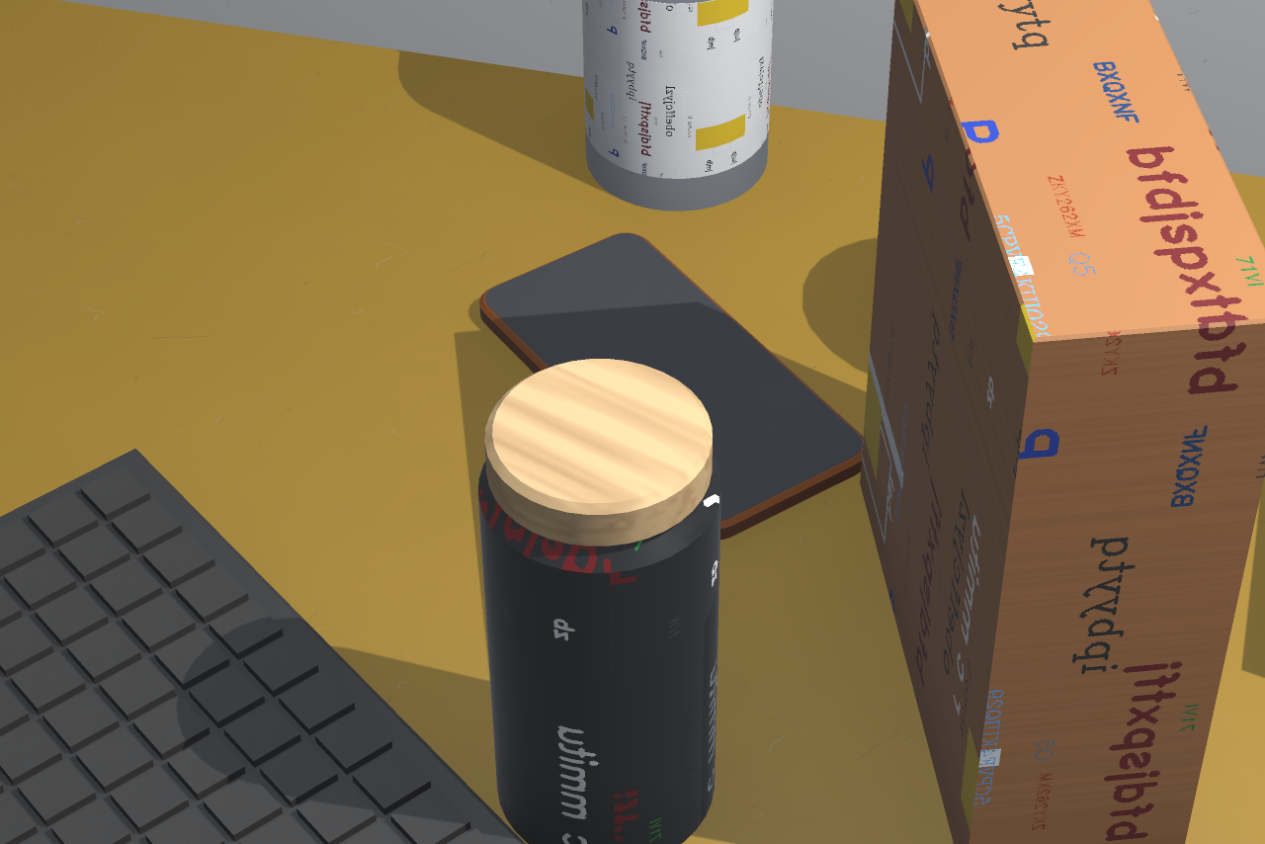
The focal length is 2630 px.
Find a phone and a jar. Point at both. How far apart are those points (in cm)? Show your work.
Phone: pixel (695, 346), depth ≈ 90.0 cm
Jar: pixel (602, 604), depth ≈ 66.7 cm
Difference in the image plane ≈ 7.8 cm
Depth difference = 90.0 - 66.7 = 23.3 cm
Straight-line distance = sqrt(difference in the image plane^2 + depth difference^2) = sqrt(7.8^2 + 23.3^2) = 24.6 cm
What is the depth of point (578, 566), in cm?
65.9
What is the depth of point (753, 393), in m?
0.882
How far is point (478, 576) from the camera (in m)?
0.832
